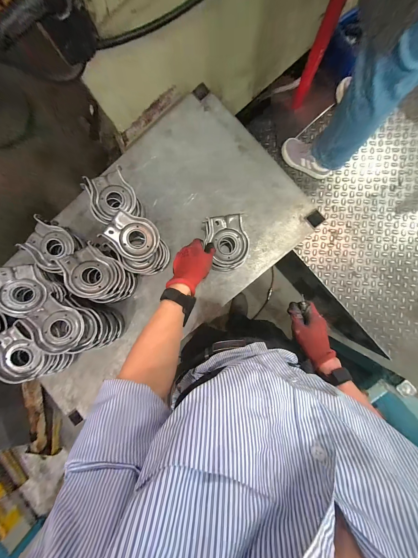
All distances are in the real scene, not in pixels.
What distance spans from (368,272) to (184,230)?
0.900 metres

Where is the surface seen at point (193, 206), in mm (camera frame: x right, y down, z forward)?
(-43, -201, 567)

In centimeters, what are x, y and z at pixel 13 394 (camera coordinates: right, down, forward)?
(-118.7, 70.0, 123.6)

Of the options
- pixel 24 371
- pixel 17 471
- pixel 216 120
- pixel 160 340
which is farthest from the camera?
pixel 17 471

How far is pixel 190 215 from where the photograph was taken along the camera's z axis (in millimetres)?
566

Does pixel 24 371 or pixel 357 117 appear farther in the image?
pixel 357 117

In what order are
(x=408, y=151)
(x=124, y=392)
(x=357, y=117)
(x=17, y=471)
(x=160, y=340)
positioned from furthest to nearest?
(x=17, y=471), (x=408, y=151), (x=357, y=117), (x=160, y=340), (x=124, y=392)

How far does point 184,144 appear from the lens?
55.0 centimetres

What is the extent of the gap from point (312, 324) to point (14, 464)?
1880 millimetres

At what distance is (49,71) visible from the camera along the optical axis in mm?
370

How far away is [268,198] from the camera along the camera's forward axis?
540 millimetres

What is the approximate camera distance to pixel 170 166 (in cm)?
55.8

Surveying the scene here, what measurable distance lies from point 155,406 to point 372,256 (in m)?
1.098

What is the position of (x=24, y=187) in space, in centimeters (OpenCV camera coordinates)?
(-86.4, -42.8, 95.2)

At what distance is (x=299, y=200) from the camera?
20.67 inches

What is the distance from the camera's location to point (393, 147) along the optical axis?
92.6 centimetres

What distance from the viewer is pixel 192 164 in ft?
1.813

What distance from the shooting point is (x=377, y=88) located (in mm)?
515

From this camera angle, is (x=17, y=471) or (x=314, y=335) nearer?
(x=314, y=335)

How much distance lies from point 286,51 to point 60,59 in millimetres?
840

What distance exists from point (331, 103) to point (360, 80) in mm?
490

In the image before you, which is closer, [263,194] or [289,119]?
[263,194]

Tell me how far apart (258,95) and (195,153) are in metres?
0.608
